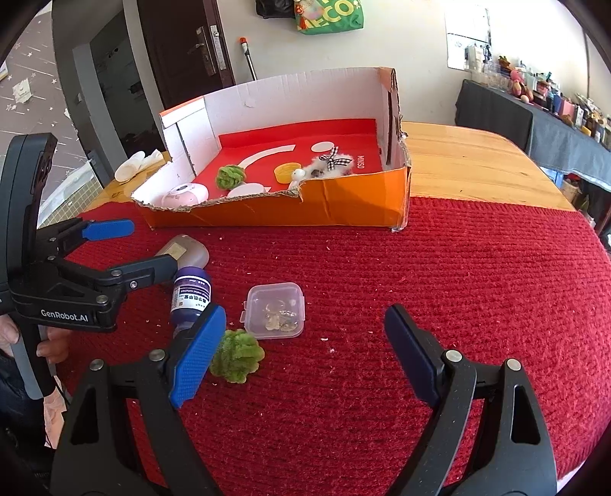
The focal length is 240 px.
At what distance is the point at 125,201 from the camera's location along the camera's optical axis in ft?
1.115

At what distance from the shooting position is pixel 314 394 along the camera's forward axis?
0.103 m

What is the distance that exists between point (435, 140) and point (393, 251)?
265mm

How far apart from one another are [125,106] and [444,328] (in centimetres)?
528.3

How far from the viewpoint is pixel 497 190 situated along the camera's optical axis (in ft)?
0.654

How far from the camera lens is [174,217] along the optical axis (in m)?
0.203

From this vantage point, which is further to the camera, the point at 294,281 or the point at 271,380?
the point at 294,281

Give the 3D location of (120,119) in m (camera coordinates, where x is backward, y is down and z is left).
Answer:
(-3.172, -2.497, 3.687)

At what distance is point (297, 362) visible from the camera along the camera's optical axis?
117 mm

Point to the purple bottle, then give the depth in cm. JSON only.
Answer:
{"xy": [190, 298], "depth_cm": 13.1}

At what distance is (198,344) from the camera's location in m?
0.079

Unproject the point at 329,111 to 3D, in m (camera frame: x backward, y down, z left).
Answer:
(-0.299, -0.188, -0.037)

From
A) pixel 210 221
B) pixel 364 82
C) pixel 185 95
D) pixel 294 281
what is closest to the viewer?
pixel 294 281

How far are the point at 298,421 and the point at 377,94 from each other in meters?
0.351

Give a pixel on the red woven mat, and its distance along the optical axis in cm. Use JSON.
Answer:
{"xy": [458, 289], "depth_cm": 12.8}

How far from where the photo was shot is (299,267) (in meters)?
0.165

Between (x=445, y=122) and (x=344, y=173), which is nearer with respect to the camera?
(x=344, y=173)

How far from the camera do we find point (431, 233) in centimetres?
16.6

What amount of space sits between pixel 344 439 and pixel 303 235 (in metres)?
0.147

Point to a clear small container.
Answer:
[275,310]
